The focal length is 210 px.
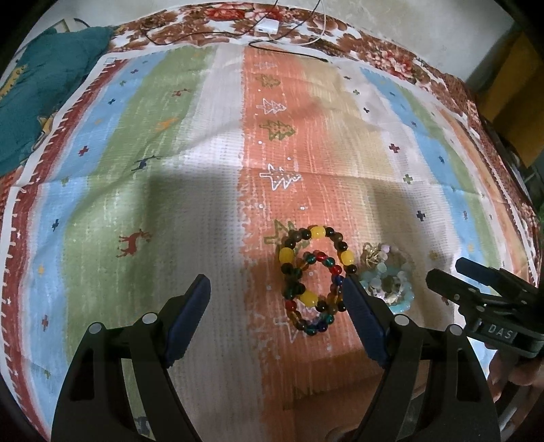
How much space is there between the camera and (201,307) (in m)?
0.096

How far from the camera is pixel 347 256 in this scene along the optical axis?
0.615 feet

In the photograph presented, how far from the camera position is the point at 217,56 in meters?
0.311

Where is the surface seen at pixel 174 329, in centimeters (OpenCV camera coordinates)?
(-3.9, 4.1, 6.7)

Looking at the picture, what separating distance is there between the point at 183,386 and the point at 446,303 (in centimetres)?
29.1

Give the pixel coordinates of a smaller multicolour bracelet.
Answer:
(314,295)

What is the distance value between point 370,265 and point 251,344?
0.134 metres

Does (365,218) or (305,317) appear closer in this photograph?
(305,317)

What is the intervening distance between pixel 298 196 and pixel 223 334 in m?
0.144

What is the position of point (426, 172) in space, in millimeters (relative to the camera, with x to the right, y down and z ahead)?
(248, -86, 272)

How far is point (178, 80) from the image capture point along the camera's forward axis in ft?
0.856

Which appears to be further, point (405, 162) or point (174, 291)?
point (405, 162)

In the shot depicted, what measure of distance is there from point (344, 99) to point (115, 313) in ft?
1.450

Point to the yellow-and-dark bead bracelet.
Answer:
(318, 268)

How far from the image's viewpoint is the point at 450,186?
0.278m

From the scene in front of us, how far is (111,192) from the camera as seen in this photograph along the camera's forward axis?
15.9 centimetres

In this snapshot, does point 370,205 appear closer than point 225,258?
No

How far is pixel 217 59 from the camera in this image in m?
0.305

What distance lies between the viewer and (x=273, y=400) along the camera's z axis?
0.123 meters

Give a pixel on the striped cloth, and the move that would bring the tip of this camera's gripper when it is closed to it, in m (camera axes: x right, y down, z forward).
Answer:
[190,142], offset (-0.092, -0.123, 0.071)
